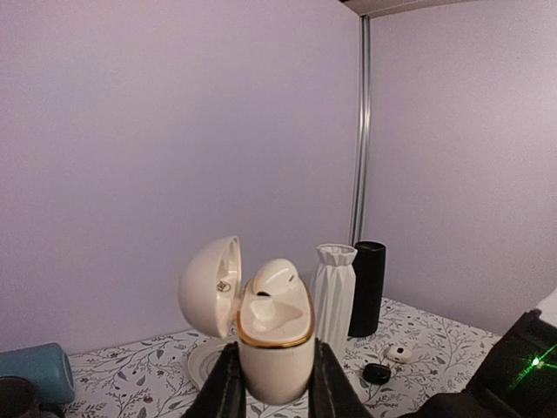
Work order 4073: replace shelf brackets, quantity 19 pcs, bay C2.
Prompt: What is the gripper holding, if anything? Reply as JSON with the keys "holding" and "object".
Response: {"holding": true, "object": "open white case with a rounded lid"}

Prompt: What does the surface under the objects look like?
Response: It is a white surface printed with a grey pattern of leafy branches.

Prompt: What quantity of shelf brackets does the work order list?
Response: The work order lists 19 pcs.

Prompt: From the camera, how far is the spot at column 259, row 226 (mm)? Roughly is fine. Spell it out.
Response: seven hundred seventeen millimetres

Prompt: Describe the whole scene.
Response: Dark gripper fingers hold up an open, rounded white case in front of a table. Behind it are a white vase, a tall black cylinder and a few small objects, with a blue-green cylinder lying at the left. Plain pale walls or panels fill the background, and a green light shines on a dark object at the right.

